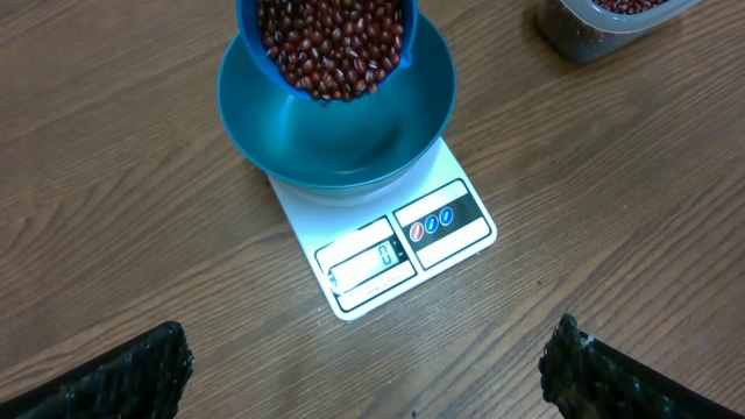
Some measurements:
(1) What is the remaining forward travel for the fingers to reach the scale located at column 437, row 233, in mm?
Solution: Around 207 millimeters
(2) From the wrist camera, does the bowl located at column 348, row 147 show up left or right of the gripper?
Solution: Left
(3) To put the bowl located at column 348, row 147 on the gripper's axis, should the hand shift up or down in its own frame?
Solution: Down
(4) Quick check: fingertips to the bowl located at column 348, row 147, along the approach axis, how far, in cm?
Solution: Around 25.4 centimeters
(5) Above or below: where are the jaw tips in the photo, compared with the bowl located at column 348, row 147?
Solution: Below
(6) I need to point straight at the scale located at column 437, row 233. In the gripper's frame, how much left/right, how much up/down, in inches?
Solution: 2.1 inches to the right, 3.4 inches down
